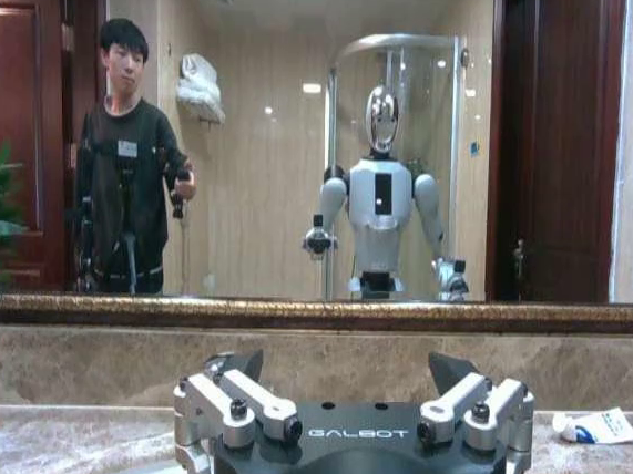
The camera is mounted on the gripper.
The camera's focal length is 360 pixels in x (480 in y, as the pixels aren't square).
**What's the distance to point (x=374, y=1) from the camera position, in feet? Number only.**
8.7

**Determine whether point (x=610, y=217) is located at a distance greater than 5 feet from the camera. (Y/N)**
N.

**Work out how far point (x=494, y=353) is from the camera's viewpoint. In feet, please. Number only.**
2.5

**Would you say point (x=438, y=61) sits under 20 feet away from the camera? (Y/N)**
Y.

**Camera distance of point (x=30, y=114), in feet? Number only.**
5.9

